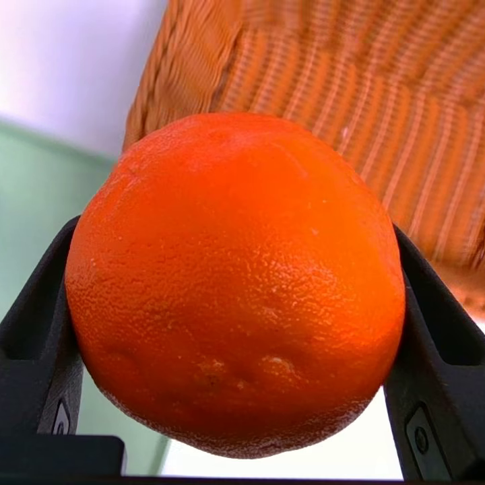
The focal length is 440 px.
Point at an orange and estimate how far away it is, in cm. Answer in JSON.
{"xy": [234, 281], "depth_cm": 7.3}
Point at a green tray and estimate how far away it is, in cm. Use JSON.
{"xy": [46, 177], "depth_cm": 31.8}
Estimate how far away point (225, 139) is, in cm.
8.4
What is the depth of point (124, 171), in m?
0.088
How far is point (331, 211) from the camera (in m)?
0.077
